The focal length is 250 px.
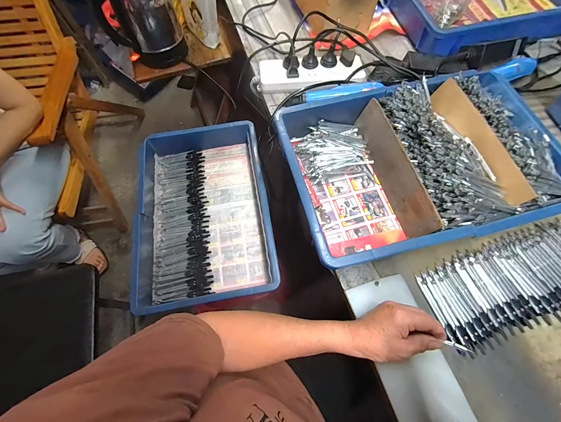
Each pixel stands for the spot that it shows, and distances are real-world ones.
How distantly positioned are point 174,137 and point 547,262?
78.6 cm

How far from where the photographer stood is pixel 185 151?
67.6 cm

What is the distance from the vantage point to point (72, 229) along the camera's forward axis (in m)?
0.900

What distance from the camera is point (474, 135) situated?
0.433 m

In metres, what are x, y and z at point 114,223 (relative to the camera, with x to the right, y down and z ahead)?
(-0.692, 0.050, 1.020)

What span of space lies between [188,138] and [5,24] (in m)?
0.827

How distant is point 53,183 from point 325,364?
2.934 feet

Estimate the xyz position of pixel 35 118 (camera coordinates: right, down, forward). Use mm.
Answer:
(-651, -247, 648)

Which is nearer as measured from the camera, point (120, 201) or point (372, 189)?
point (372, 189)

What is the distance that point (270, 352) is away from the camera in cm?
31.5

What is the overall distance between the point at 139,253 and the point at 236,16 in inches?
25.04

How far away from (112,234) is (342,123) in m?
1.036

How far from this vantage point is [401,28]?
2.113 ft

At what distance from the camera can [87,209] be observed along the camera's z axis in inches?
39.36

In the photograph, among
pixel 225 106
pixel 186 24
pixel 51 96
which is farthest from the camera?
pixel 225 106

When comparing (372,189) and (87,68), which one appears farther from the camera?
(87,68)

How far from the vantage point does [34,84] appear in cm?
88.9

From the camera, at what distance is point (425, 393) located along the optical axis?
32.7cm

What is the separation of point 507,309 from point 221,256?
50.8cm

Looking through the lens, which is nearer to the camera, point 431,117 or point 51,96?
point 431,117

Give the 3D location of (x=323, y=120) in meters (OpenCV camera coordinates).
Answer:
(0.081, -0.171, 0.474)

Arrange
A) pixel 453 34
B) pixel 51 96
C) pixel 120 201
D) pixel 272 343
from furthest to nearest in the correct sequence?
1. pixel 120 201
2. pixel 51 96
3. pixel 453 34
4. pixel 272 343

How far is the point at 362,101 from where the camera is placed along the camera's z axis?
0.461 meters
